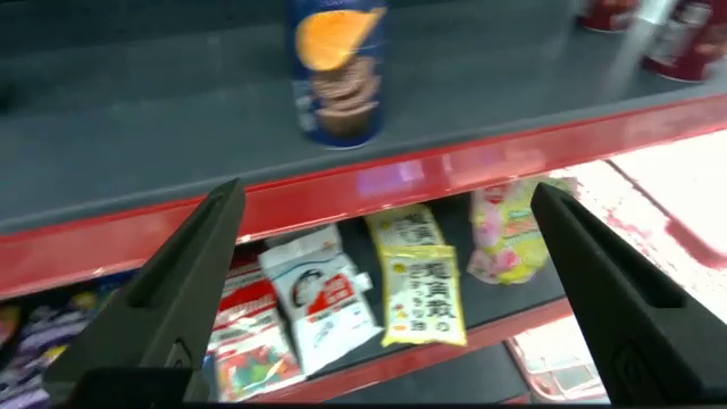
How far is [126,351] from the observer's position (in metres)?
0.069

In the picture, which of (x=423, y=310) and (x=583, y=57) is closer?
(x=583, y=57)

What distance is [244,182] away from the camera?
261 mm

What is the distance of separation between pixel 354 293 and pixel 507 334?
276mm

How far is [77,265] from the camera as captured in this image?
242mm

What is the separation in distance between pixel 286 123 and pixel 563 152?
0.234 meters

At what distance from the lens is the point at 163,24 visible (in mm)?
436

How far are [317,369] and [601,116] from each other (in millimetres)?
492

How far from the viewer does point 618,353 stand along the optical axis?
0.289 feet

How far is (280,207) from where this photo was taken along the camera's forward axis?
0.265m

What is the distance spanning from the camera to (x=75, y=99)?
0.346 metres

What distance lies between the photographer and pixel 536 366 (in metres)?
0.931

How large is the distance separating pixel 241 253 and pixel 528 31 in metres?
0.581

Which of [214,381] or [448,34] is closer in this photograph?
[448,34]

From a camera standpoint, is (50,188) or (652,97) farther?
(652,97)

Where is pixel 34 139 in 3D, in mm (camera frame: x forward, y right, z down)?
(302, -264, -59)

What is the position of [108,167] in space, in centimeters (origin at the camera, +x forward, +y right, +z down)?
(27.2, -18.5, -3.2)

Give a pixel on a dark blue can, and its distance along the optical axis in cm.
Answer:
(339, 68), 23.5 cm
